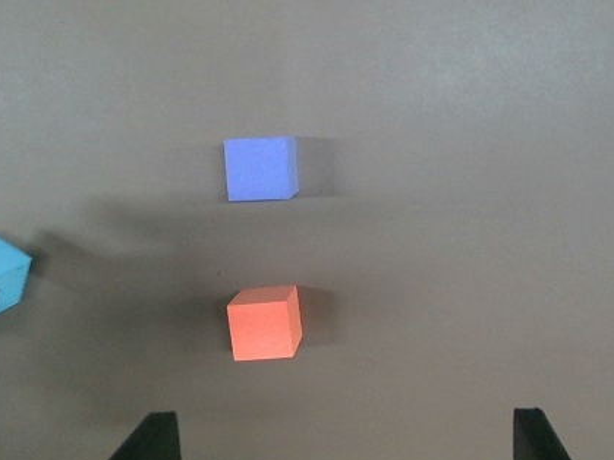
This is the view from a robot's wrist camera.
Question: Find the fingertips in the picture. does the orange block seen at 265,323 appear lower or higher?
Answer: higher

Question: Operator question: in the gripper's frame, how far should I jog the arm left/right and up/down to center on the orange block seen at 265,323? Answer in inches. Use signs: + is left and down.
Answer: +4.2, +3.9

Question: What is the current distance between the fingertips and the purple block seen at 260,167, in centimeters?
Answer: 41.0

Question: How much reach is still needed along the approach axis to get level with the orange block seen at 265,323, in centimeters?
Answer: 40.7

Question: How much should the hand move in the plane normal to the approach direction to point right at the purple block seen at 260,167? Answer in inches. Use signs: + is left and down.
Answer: +4.1, -2.3

